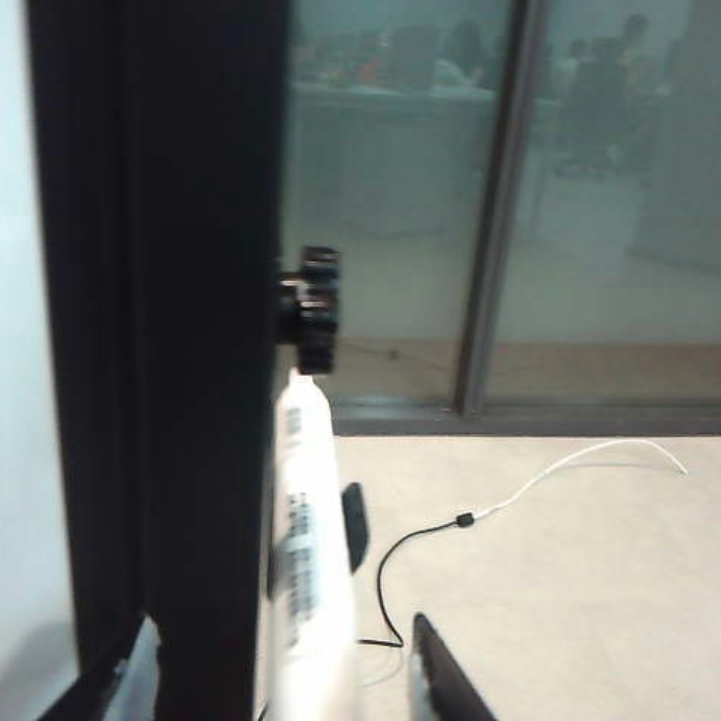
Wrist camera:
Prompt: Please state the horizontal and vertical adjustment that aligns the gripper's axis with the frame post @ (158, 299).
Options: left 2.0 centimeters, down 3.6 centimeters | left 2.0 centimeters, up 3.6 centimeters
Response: left 2.0 centimeters, up 3.6 centimeters

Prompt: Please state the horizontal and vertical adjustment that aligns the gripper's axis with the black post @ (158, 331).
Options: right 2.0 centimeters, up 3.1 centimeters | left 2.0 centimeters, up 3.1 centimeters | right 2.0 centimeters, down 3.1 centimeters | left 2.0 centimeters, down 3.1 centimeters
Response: left 2.0 centimeters, up 3.1 centimeters

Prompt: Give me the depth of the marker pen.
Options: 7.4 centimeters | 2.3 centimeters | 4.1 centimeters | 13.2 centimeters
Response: 13.2 centimeters

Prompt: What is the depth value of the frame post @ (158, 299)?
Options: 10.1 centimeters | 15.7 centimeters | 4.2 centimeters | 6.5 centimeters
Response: 10.1 centimeters

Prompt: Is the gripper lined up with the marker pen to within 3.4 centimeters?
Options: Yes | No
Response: Yes

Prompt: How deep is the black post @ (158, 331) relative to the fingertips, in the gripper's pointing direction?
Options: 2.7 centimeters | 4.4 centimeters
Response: 2.7 centimeters

